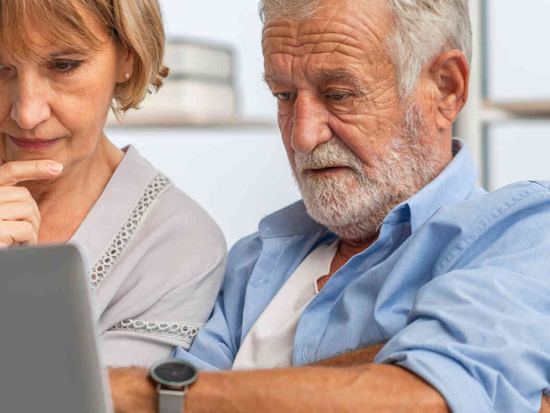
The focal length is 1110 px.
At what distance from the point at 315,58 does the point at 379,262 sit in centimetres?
26

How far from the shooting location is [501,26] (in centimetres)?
253

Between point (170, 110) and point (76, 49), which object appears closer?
point (76, 49)

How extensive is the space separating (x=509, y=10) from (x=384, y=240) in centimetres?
134

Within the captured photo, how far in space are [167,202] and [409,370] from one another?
0.54 m

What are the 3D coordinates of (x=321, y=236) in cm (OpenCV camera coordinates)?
(6, 4, 149)

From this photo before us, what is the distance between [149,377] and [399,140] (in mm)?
495

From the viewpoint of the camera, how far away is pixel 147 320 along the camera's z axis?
1.38 m

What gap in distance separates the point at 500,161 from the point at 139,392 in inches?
67.4

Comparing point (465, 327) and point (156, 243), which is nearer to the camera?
point (465, 327)

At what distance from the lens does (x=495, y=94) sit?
2.58 metres

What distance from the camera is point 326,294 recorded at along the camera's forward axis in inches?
52.3

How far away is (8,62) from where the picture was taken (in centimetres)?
132

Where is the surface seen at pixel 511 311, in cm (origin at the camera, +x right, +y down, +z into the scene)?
(23, 10, 110)

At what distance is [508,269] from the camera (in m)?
1.15

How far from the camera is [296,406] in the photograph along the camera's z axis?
1014 mm

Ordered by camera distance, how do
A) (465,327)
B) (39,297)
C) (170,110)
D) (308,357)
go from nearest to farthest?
(39,297) → (465,327) → (308,357) → (170,110)

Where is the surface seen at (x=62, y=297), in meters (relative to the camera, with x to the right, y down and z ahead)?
(-0.16, 0.07, 0.85)

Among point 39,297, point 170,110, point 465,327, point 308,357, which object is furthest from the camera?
point 170,110

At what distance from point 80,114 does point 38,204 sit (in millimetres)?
186

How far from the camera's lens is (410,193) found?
1.39 meters

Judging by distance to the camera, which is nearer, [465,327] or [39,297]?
[39,297]

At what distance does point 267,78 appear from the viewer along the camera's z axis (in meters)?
1.40
